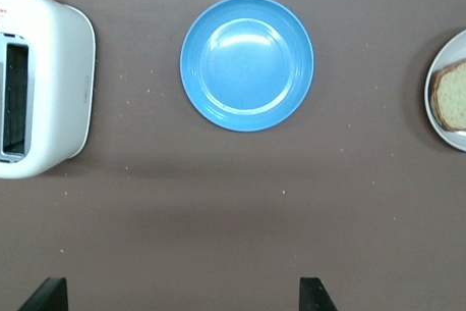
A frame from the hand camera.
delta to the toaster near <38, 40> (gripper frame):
left by 18.4 cm, up by 14.6 cm, forward by 29.2 cm
